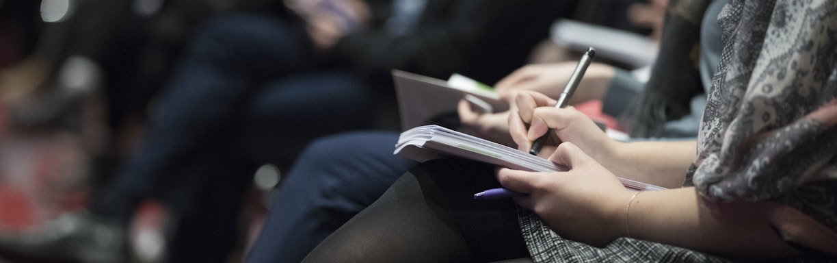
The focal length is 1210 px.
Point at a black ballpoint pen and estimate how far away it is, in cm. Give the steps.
Pixel: (566, 94)
Edge pixels: (533, 154), (591, 47)
Apparent span = √((591 - 533)² + (154 - 47)²) = 122 px
Actual span ≈ 13.2 cm
Depth = focal length · actual span / apparent span = 1210 · 13.2 / 122 = 130.9 cm
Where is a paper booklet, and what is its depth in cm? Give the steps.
Pixel: (477, 150)
Edge pixels: (399, 138), (663, 188)
Apparent span = √((663 - 399)² + (188 - 138)²) = 269 px
Actual span ≈ 25.5 cm
Depth = focal length · actual span / apparent span = 1210 · 25.5 / 269 = 114.7 cm
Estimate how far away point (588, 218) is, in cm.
111.3
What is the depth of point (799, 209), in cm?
102.9
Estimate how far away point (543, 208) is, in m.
1.12
